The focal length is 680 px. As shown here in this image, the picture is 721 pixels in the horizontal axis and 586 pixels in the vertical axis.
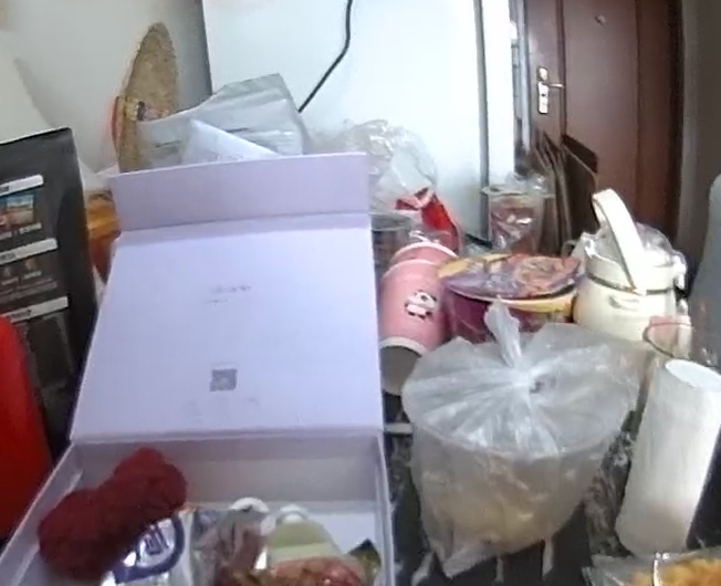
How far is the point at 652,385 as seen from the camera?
0.395 m

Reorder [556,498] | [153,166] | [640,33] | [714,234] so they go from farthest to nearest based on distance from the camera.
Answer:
1. [640,33]
2. [714,234]
3. [153,166]
4. [556,498]

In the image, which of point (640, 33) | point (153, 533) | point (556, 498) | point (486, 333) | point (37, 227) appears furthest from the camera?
point (640, 33)

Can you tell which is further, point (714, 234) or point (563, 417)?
point (714, 234)

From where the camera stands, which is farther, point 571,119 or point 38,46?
point 571,119

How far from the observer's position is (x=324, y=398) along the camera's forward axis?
0.467 meters

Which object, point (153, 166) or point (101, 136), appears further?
point (101, 136)

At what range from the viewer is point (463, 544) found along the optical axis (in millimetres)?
401

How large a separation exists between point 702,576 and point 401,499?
23.0 cm

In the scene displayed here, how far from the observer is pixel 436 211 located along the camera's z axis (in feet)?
2.985

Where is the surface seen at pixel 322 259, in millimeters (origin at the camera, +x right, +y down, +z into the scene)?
(-30, -28, 558)

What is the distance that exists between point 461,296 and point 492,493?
247 mm

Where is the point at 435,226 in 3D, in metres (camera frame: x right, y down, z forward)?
(0.099, -0.091, 0.905)

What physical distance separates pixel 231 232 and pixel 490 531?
1.101 feet

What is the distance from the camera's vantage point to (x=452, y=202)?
1.149 metres

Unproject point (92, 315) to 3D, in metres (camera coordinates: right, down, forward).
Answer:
(-0.219, 0.012, 0.534)

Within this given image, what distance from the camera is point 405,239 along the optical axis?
0.786 meters

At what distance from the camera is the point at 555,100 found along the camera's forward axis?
3.765 m

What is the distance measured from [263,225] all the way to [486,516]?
1.054ft

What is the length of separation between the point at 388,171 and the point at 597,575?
2.006 feet

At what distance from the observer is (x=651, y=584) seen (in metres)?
0.311

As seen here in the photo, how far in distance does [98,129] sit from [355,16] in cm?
44.7

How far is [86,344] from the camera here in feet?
1.758
